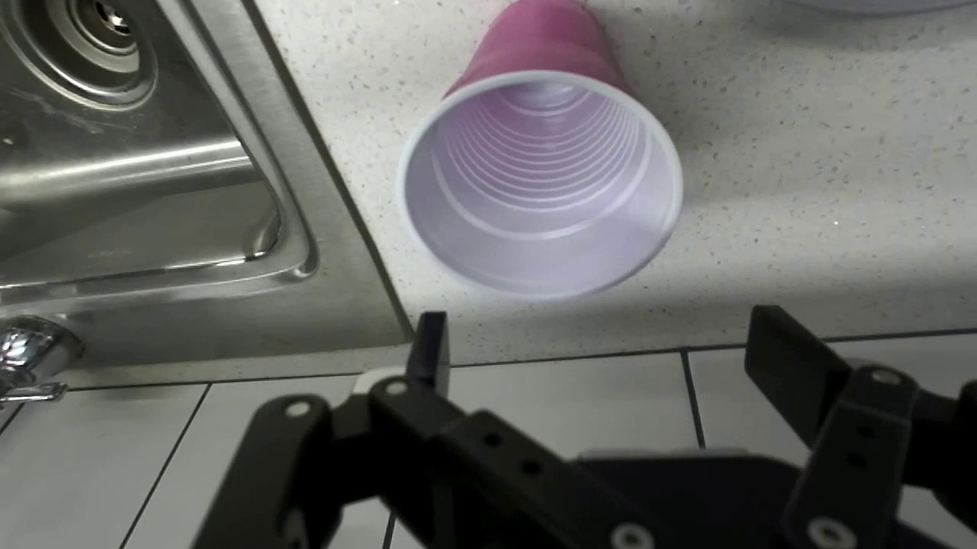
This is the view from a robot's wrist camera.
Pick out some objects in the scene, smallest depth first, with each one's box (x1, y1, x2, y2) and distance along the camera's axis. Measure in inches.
1. chrome faucet: [0, 316, 83, 407]; 17.6 in
2. stainless steel sink: [0, 0, 408, 364]; 18.5 in

